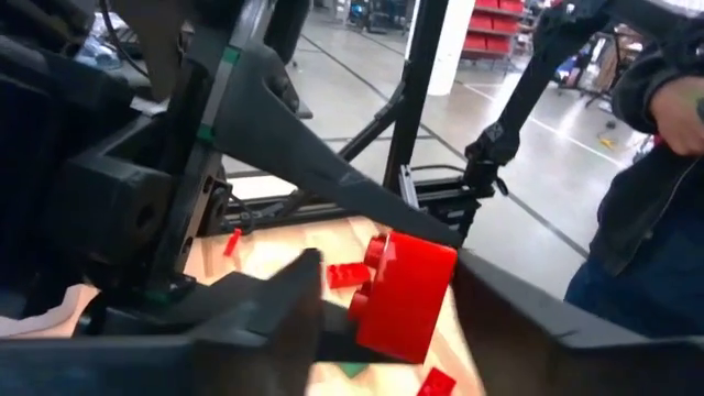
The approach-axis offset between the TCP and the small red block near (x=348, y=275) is 374 millimeters.
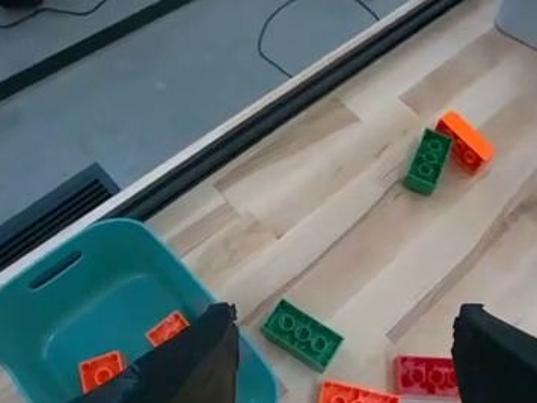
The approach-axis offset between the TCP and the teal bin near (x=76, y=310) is 274 millimeters.
